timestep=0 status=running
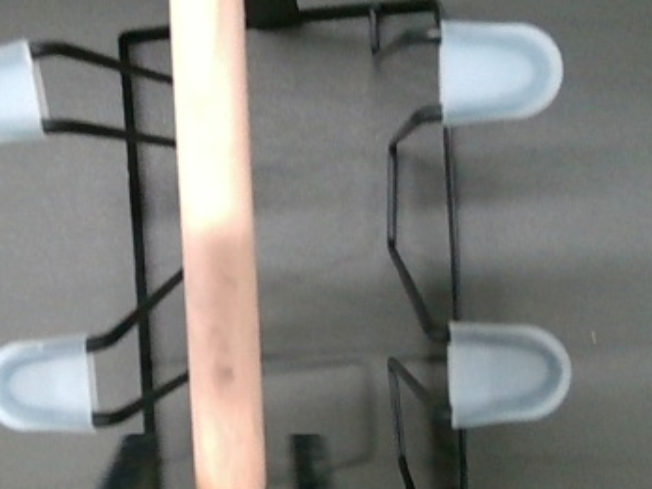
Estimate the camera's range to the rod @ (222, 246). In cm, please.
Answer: 14.2 cm
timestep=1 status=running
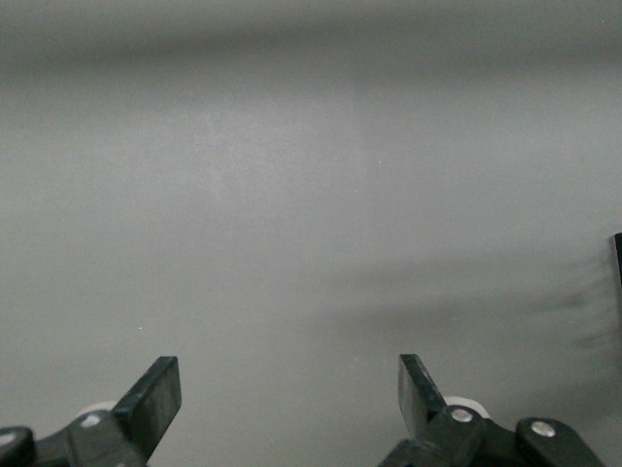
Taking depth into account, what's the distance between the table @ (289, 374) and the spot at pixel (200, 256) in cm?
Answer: 21.9 cm
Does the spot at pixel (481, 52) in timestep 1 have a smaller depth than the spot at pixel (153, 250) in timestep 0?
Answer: no
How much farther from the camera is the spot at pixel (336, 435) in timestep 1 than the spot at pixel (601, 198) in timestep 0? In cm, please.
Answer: 27.3 cm
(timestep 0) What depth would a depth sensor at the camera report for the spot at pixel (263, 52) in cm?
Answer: 30.0 cm
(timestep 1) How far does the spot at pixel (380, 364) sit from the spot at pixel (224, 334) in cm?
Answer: 23.7 cm
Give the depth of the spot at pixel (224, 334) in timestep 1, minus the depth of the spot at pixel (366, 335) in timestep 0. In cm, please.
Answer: 25.3 cm
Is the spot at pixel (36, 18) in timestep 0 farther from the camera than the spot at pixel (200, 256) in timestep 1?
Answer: no
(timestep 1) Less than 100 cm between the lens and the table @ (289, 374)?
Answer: yes
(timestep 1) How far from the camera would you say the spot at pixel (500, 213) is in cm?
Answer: 53.8 cm
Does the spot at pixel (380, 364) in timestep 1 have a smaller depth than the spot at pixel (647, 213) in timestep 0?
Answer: no
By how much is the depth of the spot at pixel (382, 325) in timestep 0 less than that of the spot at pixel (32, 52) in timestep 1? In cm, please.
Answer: 21.1 cm
